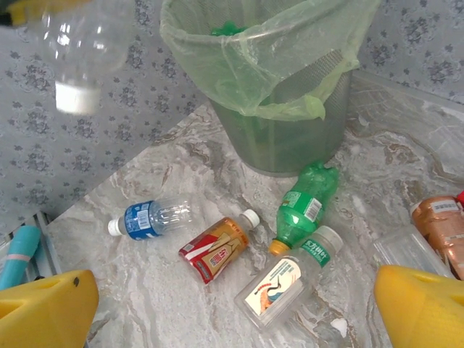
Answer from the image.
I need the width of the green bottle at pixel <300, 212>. 5.9 centimetres
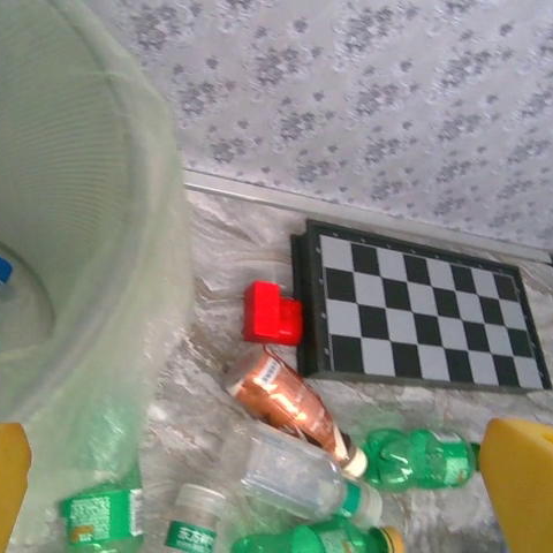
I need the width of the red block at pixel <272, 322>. 6.5 centimetres
